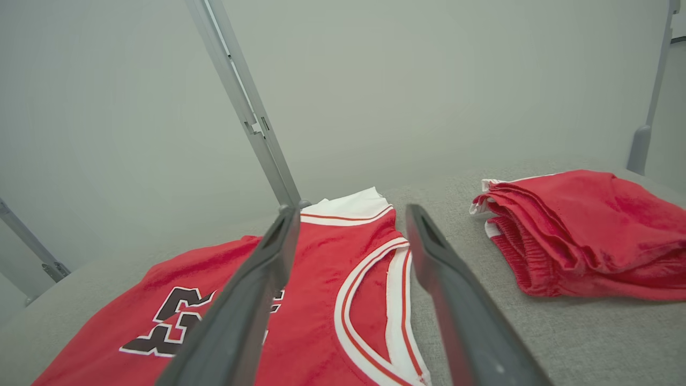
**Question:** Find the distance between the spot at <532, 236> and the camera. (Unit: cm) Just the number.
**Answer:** 21.1

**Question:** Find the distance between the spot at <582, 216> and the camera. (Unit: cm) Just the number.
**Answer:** 21.4

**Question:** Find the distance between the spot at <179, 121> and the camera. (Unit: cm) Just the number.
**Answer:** 71.5

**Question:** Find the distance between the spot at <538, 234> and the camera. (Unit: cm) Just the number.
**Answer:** 20.4

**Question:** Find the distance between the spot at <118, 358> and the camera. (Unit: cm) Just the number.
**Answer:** 24.4

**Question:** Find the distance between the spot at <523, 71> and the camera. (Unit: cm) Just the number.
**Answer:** 60.4

